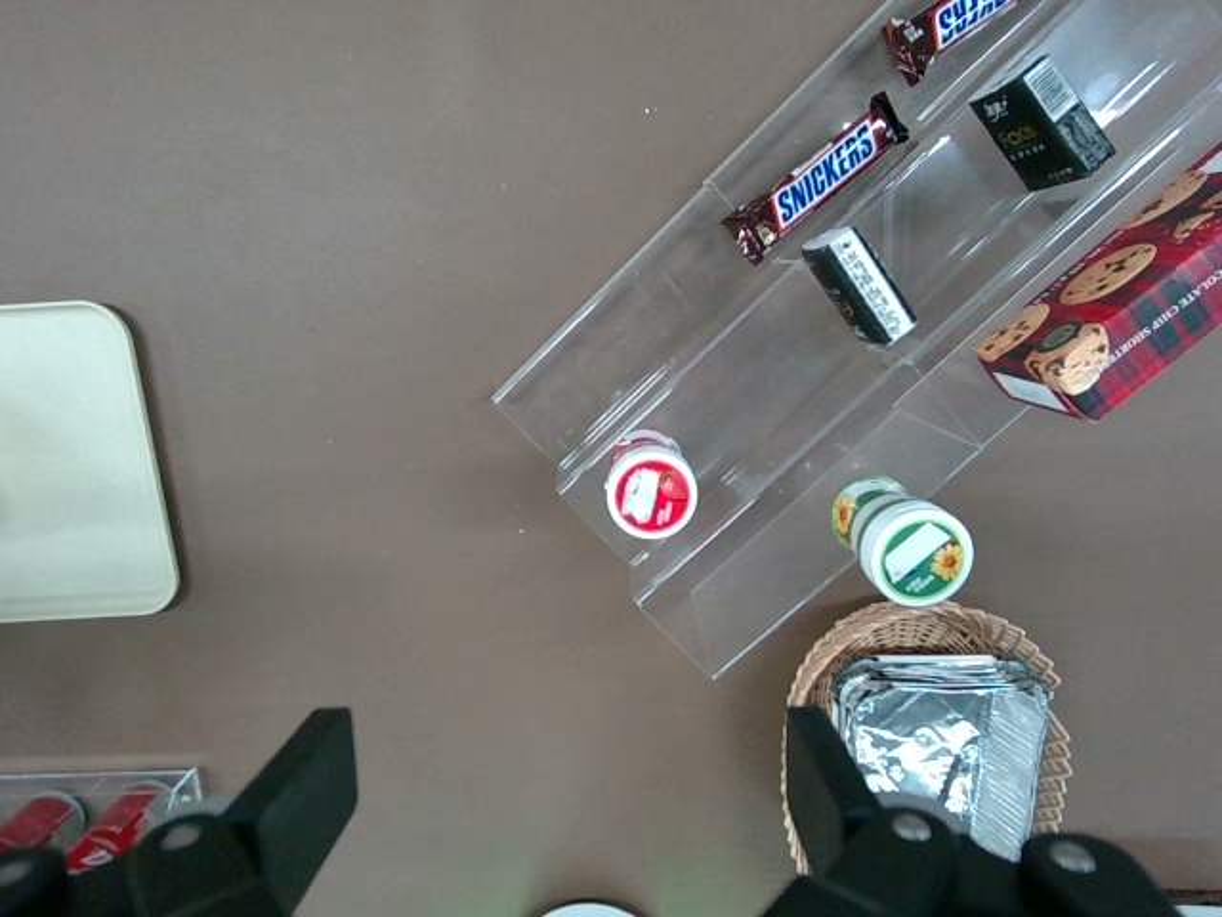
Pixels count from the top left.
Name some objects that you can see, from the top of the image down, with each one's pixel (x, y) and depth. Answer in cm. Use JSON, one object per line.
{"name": "chocolate bar", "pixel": [758, 224], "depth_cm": 49.0}
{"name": "chocolate bar", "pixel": [841, 260], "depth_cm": 40.7}
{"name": "clear plastic bin", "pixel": [690, 281], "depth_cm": 57.9}
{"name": "clear plastic tiered shelf", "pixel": [772, 402], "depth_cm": 60.2}
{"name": "white and red cup", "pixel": [652, 491], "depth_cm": 41.2}
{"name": "white tub with sunflower", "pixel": [915, 553], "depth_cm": 37.7}
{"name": "round wicker basket", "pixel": [946, 627], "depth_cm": 61.9}
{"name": "silver foil package", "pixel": [963, 736], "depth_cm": 58.7}

